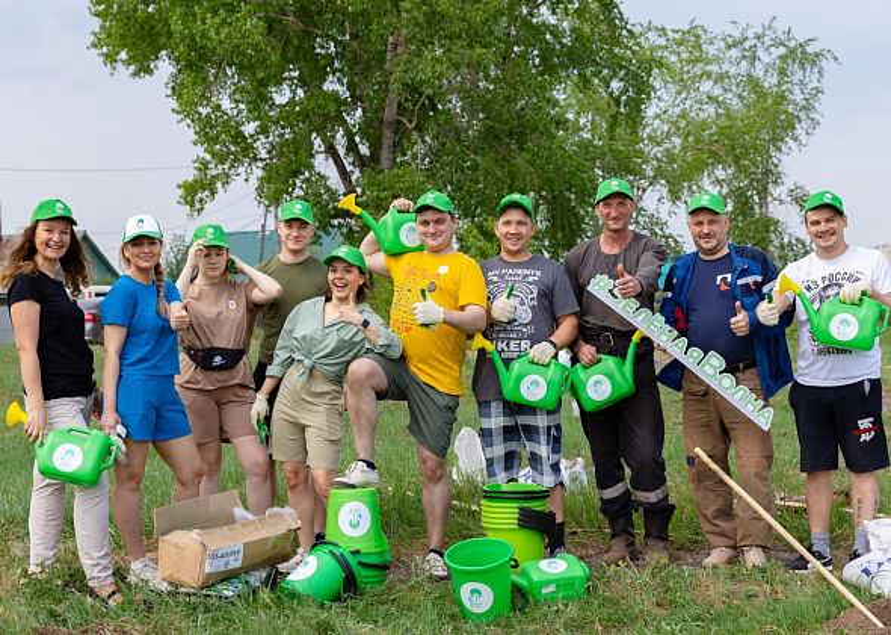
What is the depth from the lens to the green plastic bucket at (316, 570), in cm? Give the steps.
Edges: (278, 585), (360, 585)
Real size across the view ≈ 39.2 cm
Size in pixels = 360 - 278 = 82 px
Focal length ≈ 1050 px
Depth = focal length × real size / size in pixels = 1050 × 39.2 / 82 = 502.0 cm
